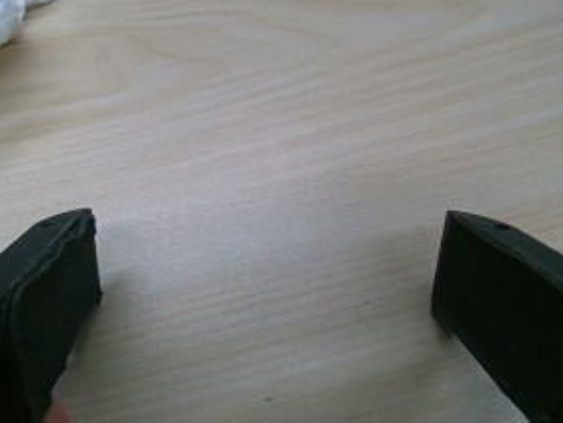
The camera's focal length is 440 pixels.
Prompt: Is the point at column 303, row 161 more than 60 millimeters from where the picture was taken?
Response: yep

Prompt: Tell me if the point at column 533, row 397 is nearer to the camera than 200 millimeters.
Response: yep

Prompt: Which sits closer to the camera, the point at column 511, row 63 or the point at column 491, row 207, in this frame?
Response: point at column 491, row 207

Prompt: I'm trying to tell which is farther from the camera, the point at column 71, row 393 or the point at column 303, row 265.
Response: point at column 303, row 265

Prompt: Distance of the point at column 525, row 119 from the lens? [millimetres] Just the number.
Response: 138

